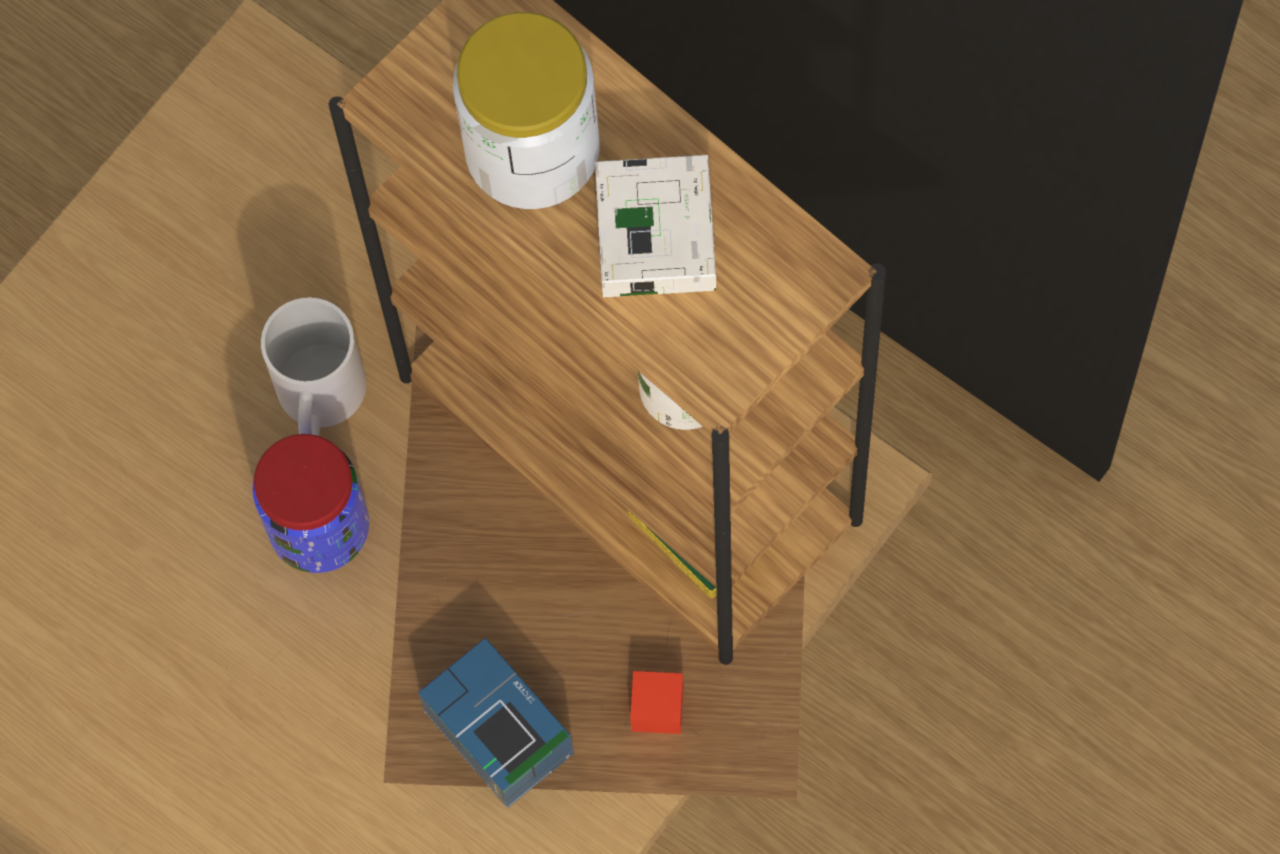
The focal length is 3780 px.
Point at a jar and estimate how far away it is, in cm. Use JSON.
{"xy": [527, 110], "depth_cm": 237.3}
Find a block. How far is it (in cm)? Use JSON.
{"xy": [657, 702], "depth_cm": 289.5}
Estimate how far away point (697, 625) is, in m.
2.938
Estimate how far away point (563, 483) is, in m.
2.979
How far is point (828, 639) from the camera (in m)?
3.828
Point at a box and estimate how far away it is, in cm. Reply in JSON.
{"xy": [655, 226], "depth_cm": 245.4}
